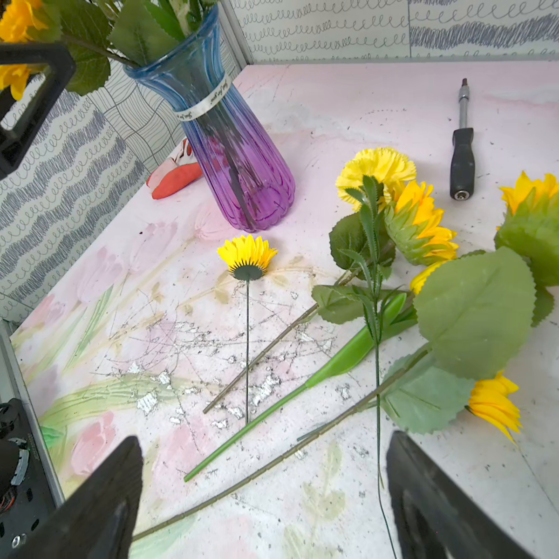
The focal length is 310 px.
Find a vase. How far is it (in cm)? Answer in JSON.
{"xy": [237, 164], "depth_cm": 34.6}
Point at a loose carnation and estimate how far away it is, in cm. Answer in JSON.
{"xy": [376, 169], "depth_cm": 31.1}
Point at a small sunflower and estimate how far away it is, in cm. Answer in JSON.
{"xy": [248, 254], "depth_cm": 35.7}
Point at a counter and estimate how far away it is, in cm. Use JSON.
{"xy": [542, 121], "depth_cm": 33.1}
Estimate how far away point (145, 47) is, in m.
0.248
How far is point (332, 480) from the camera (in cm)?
25.2
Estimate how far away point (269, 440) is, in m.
0.286
